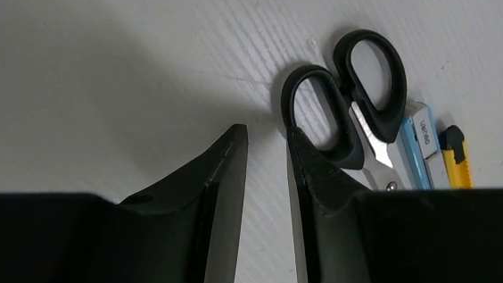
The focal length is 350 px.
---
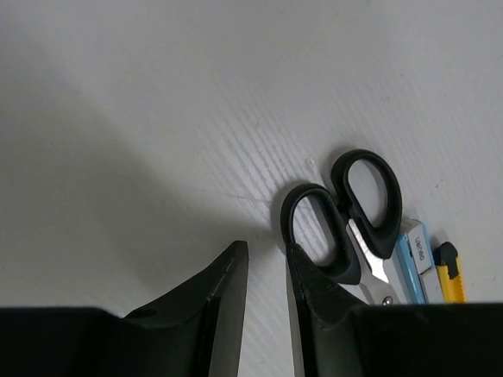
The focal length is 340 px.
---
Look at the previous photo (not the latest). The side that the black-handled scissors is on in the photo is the right.
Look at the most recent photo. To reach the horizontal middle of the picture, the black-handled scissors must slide left.
